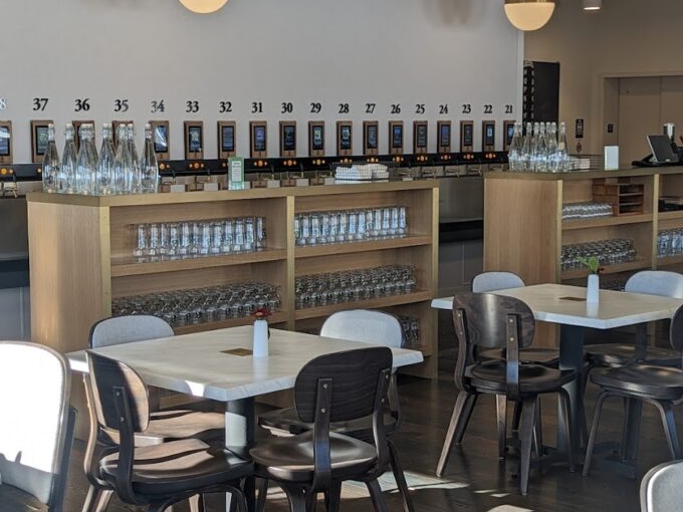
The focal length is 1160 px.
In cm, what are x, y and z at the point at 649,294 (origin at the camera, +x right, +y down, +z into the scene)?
(163, 20, 615)

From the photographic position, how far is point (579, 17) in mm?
16995

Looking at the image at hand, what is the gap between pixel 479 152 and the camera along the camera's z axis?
456 inches

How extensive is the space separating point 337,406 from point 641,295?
8.97 ft

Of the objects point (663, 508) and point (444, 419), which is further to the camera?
point (444, 419)

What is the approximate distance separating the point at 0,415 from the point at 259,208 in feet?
12.3

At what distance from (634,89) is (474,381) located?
42.2 feet

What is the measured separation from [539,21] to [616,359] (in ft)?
11.9

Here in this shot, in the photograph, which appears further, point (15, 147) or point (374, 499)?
point (15, 147)

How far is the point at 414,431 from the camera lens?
6.18 meters

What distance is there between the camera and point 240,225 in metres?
6.63

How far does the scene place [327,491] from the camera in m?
3.96

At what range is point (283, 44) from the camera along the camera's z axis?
9716 millimetres

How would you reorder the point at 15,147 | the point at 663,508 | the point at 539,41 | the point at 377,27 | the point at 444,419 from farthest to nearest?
1. the point at 539,41
2. the point at 377,27
3. the point at 15,147
4. the point at 444,419
5. the point at 663,508

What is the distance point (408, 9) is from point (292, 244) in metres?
4.66

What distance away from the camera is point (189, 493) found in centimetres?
372

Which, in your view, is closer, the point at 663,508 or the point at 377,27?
the point at 663,508

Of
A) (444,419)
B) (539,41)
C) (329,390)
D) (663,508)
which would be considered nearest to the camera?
(663,508)

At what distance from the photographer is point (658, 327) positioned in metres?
9.48

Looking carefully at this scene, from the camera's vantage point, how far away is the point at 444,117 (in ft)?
36.7

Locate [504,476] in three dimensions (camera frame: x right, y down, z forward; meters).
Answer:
(0.75, 1.02, 5.37)

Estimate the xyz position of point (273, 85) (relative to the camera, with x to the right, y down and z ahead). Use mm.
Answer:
(-567, -1423, 9679)

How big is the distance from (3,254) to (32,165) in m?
0.69
